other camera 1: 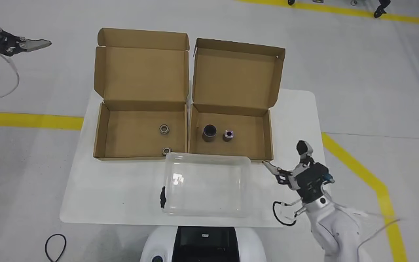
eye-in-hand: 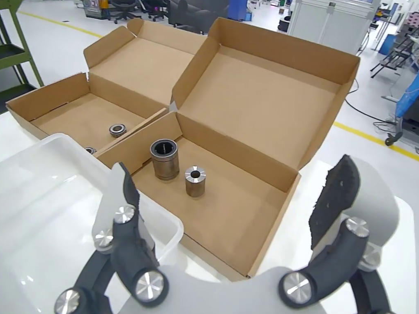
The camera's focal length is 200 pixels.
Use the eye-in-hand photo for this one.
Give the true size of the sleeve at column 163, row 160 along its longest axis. 3.3 inches
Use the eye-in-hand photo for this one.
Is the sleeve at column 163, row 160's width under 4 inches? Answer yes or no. yes
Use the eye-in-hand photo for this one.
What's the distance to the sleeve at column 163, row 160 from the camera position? 14.2 inches
